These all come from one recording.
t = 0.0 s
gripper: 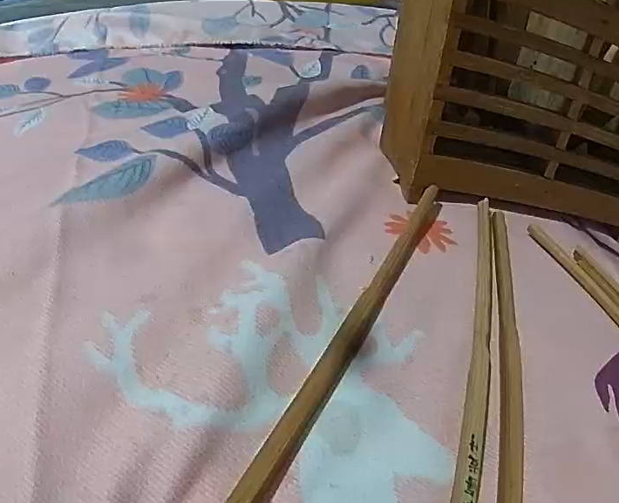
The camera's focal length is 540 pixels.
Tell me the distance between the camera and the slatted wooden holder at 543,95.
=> 22.3 cm
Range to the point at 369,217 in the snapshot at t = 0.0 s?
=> 22.2 cm
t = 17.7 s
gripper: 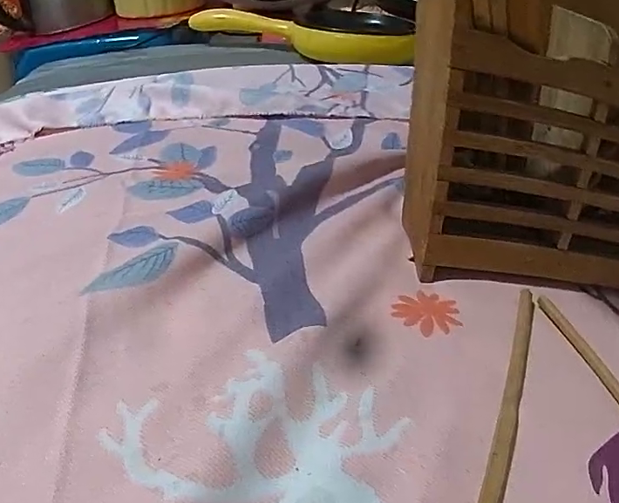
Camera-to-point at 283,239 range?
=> 26.1 cm
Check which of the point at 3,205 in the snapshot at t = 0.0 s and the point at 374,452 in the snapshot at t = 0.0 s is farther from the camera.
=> the point at 3,205 in the snapshot at t = 0.0 s
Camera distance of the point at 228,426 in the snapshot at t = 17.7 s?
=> 16.8 cm
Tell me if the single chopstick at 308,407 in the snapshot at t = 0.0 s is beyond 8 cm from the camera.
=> yep
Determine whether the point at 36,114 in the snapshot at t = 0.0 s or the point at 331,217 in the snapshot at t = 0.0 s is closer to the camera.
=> the point at 331,217 in the snapshot at t = 0.0 s
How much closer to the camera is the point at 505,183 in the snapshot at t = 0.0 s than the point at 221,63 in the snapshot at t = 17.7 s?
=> 33.6 cm
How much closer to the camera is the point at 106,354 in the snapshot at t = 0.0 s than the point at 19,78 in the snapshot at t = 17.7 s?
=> 64.3 cm
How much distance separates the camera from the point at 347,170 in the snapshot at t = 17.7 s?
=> 32.1 cm
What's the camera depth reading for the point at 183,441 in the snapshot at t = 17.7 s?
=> 16.3 cm
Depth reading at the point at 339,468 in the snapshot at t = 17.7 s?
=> 15.9 cm
